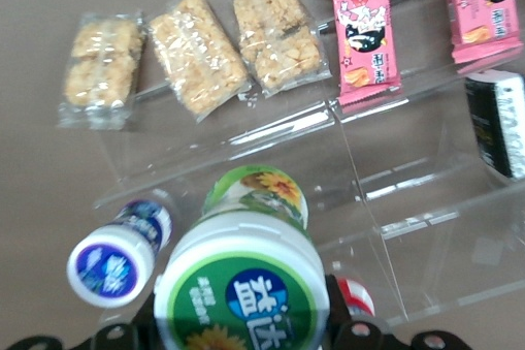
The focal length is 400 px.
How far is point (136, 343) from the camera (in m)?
0.10
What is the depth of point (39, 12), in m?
0.41
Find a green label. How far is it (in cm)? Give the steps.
Location: (243, 317)
Opposite edges: (168, 312), (317, 317)
Size in pixels = sqrt((317 - 168)^2 + (317 - 312)^2) = 149 px
Physical size: about 4.5 cm
Depth = focal length * physical size / size in pixels = 400 * 4.5 / 149 = 12.1 cm
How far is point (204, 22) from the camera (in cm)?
37.5
